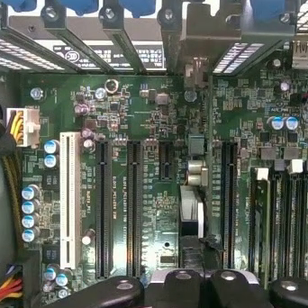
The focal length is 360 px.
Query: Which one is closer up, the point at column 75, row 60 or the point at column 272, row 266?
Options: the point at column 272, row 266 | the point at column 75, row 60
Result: the point at column 75, row 60
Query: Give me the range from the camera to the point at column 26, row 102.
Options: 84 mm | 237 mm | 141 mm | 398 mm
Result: 237 mm
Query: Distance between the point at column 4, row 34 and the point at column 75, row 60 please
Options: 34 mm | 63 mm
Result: 63 mm
